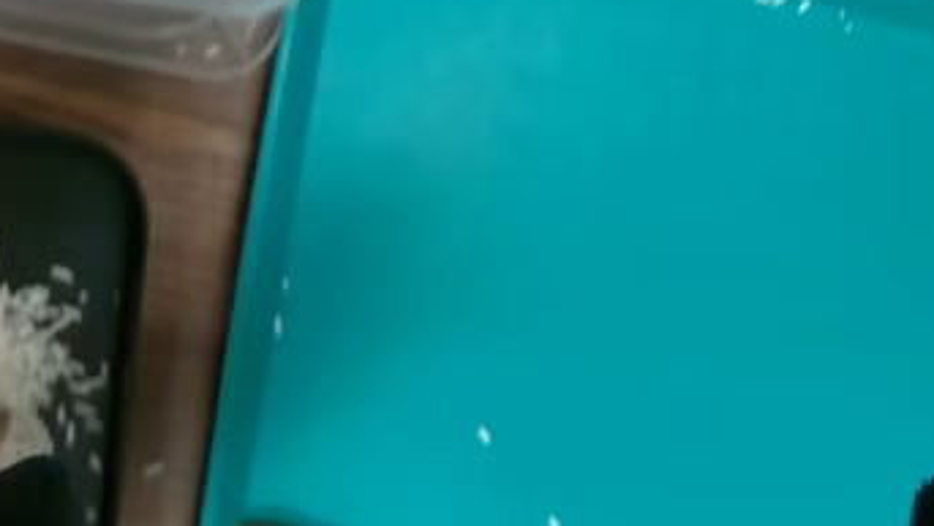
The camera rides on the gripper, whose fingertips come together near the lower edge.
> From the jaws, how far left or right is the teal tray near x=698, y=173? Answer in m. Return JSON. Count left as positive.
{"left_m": -0.074}
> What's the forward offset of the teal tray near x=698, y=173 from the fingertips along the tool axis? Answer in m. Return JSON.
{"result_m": 0.228}
